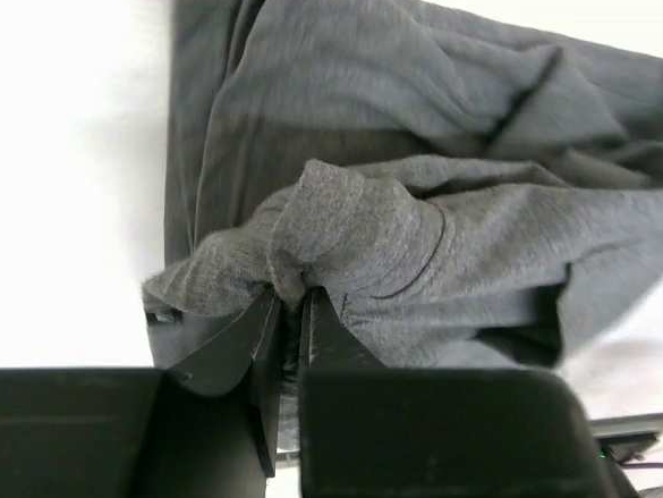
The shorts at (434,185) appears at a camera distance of 18 cm.
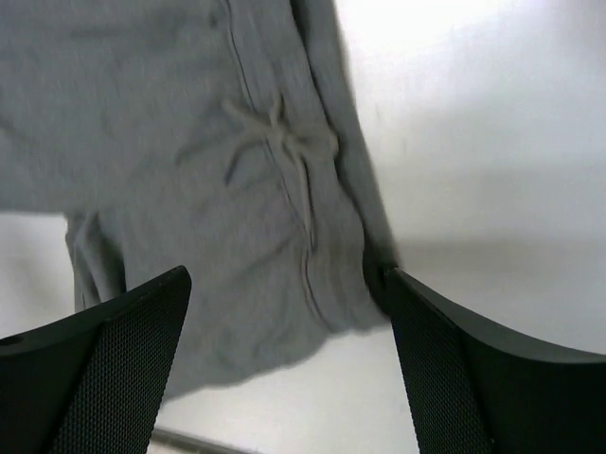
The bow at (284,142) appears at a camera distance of 27 cm.
